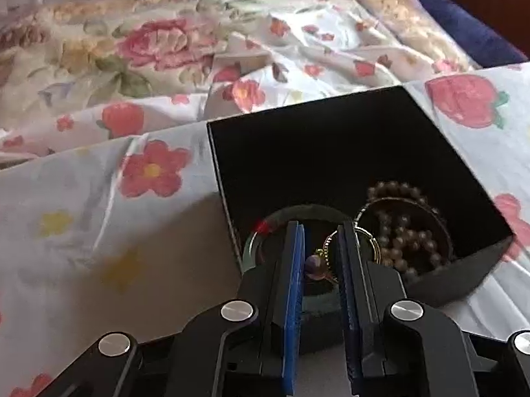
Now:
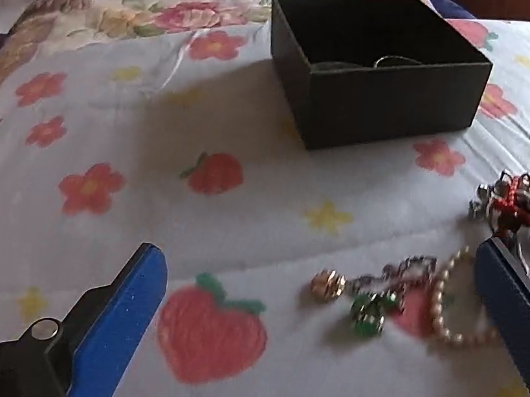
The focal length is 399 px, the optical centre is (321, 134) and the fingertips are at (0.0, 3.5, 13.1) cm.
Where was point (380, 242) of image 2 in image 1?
out of view
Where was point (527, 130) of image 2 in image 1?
out of view
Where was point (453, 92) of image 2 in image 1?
[462, 276]
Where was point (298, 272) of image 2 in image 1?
out of view
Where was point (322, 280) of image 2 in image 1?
out of view
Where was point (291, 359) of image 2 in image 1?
out of view
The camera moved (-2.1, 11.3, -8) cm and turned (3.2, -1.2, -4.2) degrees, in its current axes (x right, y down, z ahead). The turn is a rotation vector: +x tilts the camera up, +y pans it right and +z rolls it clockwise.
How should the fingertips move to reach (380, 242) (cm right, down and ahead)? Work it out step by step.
Match in image 1: out of view, so can't triangulate
Depth by eye ≈ 20.1 cm
Right of the camera ≈ 3.1 cm
Down from the camera ≈ 5.6 cm
From the fingertips = (right, down, depth) - fingertips = (3.1, 5.6, 20.1) - (0.0, 3.5, 13.1) = (3.1, 2.1, 7.0) cm
Between the fingers? no
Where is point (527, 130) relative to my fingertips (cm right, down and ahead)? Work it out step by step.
Match in image 1: out of view, so can't triangulate
Depth by eye ≈ 28.6 cm
Right of the camera ≈ 16.3 cm
Down from the camera ≈ -0.4 cm
From the fingertips = (right, down, depth) - fingertips = (16.3, -0.4, 28.6) - (0.0, 3.5, 13.1) = (16.3, -3.9, 15.5) cm
Between the fingers? no
